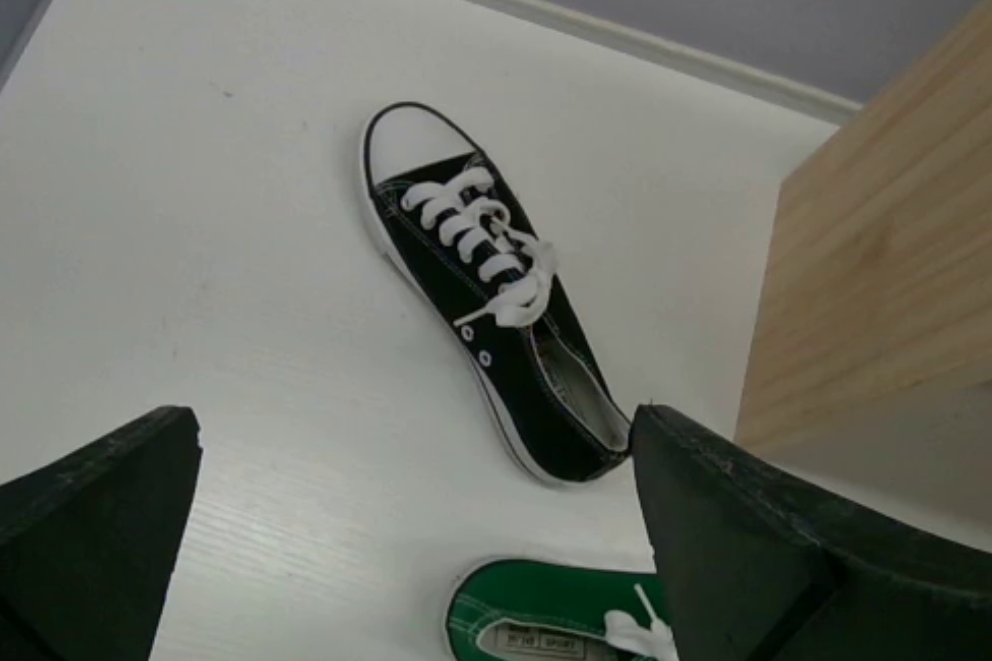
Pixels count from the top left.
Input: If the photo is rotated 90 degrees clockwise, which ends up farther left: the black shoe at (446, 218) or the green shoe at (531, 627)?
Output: the green shoe
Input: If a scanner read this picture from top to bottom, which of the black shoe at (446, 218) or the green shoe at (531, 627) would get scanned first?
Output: the black shoe
